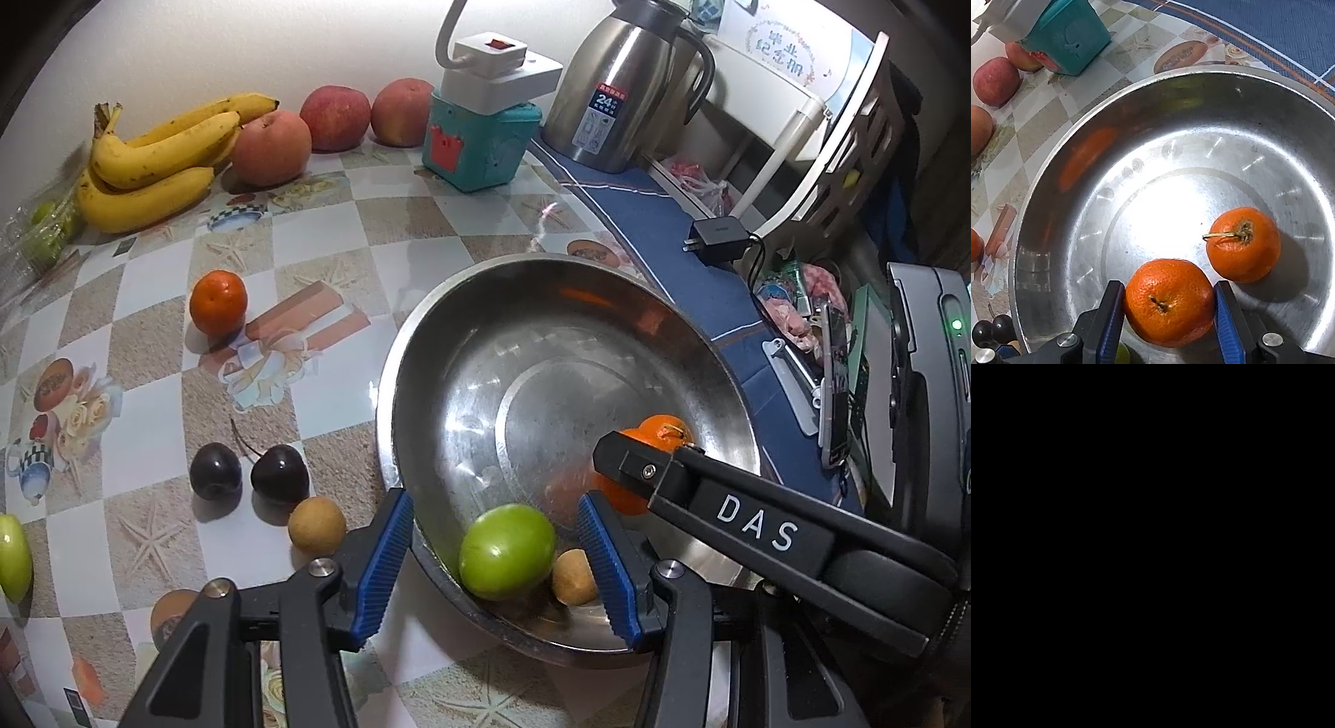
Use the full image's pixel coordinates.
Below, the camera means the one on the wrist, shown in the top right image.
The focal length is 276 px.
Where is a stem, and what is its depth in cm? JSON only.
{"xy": [1227, 235], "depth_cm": 12.1}
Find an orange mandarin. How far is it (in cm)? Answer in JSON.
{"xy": [1169, 302], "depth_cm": 10.3}
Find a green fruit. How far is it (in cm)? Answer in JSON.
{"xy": [1122, 363], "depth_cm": 14.4}
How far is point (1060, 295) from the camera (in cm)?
18.1
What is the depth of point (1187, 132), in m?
0.184
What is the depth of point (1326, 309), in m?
0.119
